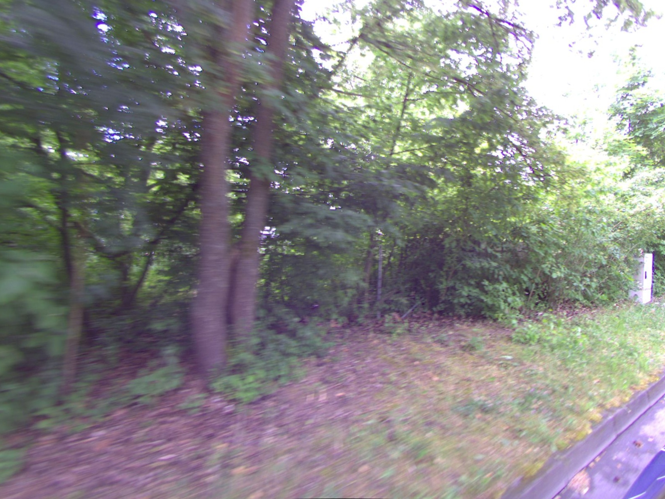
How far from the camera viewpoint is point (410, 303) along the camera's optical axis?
22.6 feet

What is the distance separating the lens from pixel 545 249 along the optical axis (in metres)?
6.85

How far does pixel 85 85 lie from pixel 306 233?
1.80m

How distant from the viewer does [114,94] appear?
2.14m

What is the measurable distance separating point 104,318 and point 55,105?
4.61 metres

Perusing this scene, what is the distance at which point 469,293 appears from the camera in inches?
291

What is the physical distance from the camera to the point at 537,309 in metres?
6.77

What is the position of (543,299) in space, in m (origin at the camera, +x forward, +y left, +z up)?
(7.23, -3.73, -0.85)

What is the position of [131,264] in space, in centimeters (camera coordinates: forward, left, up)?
(417, 199, -15)

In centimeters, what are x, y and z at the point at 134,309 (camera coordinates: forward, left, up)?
(433, 204, -60)

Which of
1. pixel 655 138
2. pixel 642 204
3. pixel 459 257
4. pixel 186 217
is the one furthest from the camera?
pixel 655 138

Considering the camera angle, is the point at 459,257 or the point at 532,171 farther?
the point at 459,257

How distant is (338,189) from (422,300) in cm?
341

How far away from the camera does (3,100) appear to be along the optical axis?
7.91 ft

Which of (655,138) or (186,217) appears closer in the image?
(186,217)

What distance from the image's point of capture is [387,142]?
339 centimetres

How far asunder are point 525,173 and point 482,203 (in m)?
0.72

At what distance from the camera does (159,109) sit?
86.7 inches

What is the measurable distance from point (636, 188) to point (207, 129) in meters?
9.43

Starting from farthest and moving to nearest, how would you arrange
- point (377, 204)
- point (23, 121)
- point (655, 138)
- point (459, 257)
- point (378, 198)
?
point (655, 138)
point (459, 257)
point (377, 204)
point (378, 198)
point (23, 121)

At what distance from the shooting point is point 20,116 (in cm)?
237

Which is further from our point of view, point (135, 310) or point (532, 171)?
point (532, 171)

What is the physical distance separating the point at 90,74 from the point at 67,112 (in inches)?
21.0
